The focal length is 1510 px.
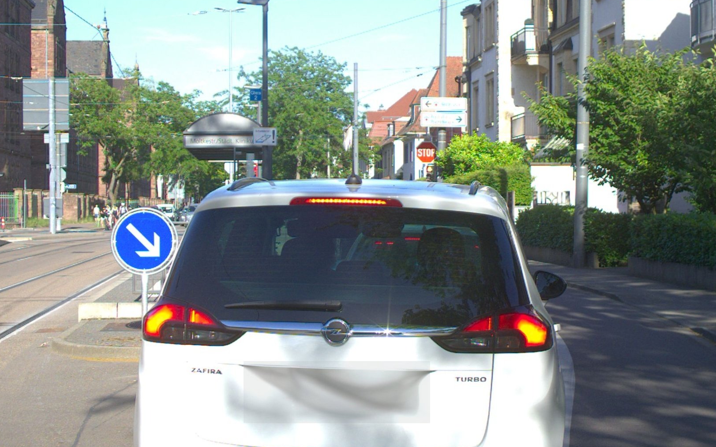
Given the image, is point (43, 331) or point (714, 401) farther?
point (43, 331)

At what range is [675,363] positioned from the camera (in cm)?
1520

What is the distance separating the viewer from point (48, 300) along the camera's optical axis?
922 inches

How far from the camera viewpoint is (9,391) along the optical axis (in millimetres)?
12172

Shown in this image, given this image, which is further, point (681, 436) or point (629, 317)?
point (629, 317)

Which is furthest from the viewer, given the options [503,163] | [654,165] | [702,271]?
[503,163]

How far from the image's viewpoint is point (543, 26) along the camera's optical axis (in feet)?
209

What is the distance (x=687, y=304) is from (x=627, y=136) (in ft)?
37.7

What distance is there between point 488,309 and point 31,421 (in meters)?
5.58

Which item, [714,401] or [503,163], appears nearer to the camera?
[714,401]

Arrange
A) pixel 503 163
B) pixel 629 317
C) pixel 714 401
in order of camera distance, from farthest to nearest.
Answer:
pixel 503 163 > pixel 629 317 > pixel 714 401

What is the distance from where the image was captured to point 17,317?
1998 centimetres

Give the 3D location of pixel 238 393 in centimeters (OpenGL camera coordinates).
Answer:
(-46, -66, -588)

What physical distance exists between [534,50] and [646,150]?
3099 cm

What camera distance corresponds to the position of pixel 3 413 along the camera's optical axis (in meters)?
11.0

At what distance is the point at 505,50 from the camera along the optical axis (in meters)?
68.7

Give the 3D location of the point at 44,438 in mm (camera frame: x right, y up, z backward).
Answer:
(-2035, -1389, -9776)

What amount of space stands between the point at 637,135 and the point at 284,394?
1157 inches

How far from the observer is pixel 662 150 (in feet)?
114

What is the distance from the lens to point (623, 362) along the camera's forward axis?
15.4m

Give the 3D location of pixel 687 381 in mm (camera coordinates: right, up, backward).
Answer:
(2979, -1421, -13704)

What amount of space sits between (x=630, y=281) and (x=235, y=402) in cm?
2408

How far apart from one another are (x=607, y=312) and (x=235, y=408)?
1662cm
